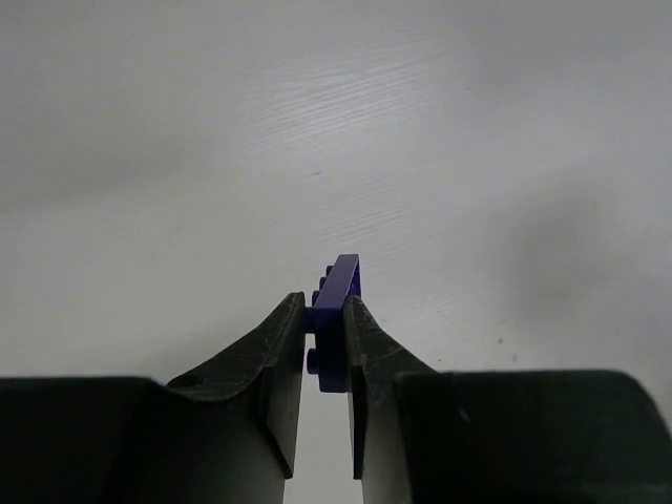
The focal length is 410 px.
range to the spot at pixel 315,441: 375 millimetres
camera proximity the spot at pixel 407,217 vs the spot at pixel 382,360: the spot at pixel 382,360
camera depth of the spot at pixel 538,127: 414 millimetres
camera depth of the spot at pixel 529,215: 419 millimetres
